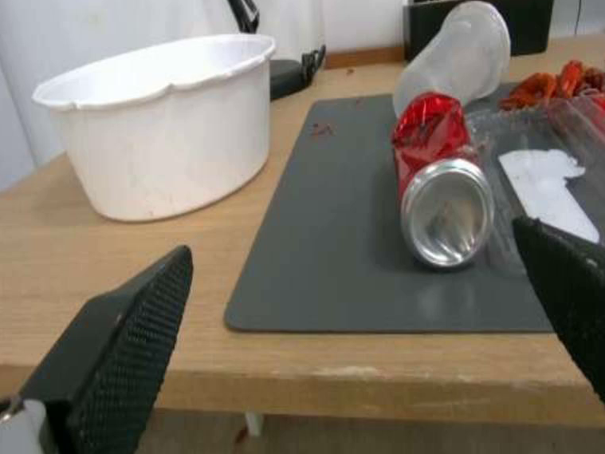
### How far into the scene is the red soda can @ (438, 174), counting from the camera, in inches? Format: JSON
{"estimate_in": 8.8}

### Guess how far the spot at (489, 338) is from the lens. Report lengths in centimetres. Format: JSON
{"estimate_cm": 19.9}

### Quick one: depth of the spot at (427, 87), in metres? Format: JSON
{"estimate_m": 0.391}

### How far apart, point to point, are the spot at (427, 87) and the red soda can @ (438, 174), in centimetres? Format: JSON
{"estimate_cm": 19.4}

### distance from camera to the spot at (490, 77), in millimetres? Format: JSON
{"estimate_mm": 446}

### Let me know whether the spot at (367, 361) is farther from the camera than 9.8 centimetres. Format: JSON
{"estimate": true}

